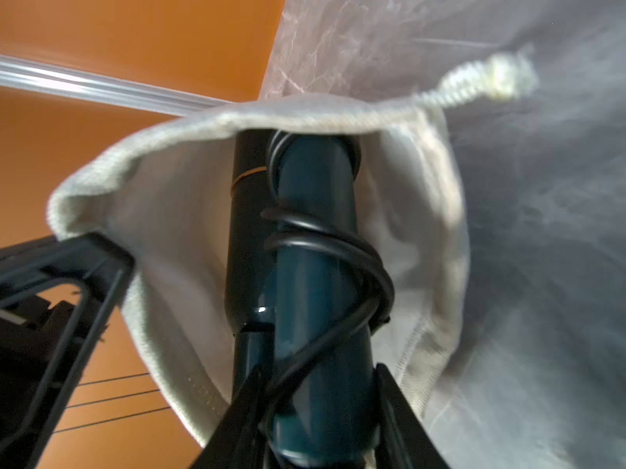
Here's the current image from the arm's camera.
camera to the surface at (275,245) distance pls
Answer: around 8.5 centimeters
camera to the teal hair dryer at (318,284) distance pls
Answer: around 8.0 centimeters
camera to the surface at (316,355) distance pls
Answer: around 7.1 centimeters
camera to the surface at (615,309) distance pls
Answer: around 7.7 centimeters
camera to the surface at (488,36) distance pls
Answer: around 11.4 centimeters
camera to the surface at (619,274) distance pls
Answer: around 7.7 centimeters
